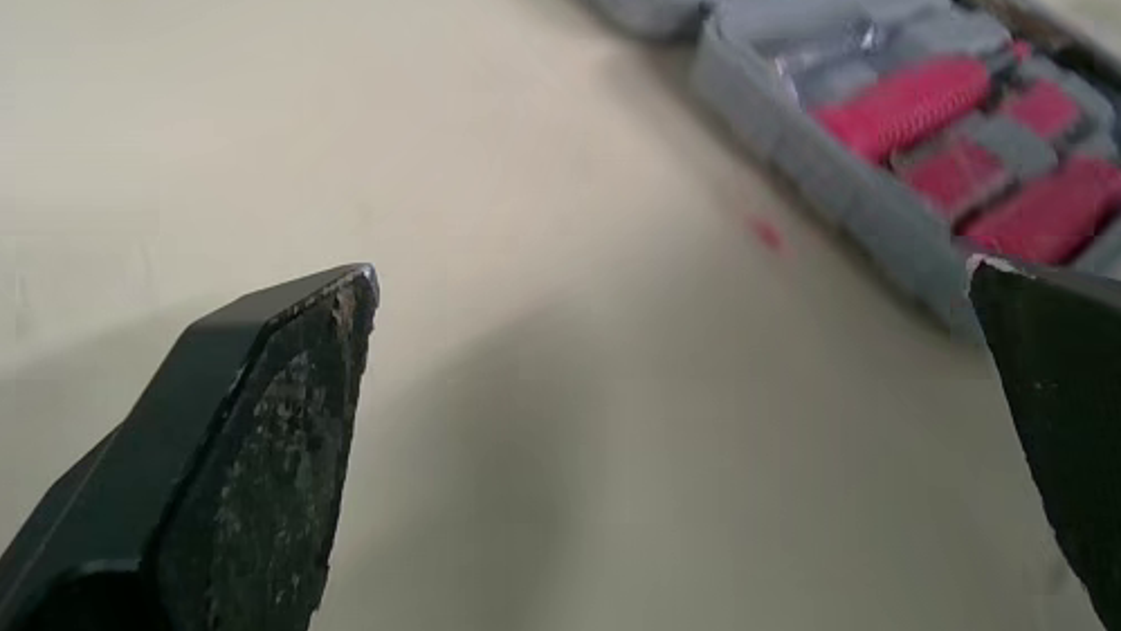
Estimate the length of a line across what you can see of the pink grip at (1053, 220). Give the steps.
Actual size ≈ 2.2 cm
Opposite edges: (1031, 185), (1075, 253)
Apparent size = √((1075 - 1031)² + (253 - 185)²) = 81 px
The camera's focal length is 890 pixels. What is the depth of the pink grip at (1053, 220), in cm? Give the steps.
Depth = focal length × actual size / apparent size = 890 × 2.2 / 81 = 24.2 cm
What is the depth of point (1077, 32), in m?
0.34
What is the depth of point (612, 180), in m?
0.20
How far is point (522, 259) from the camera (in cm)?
17.6
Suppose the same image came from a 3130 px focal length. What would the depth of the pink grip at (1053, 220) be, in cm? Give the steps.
Depth = focal length × actual size / apparent size = 3130 × 2.2 / 81 = 85.0 cm
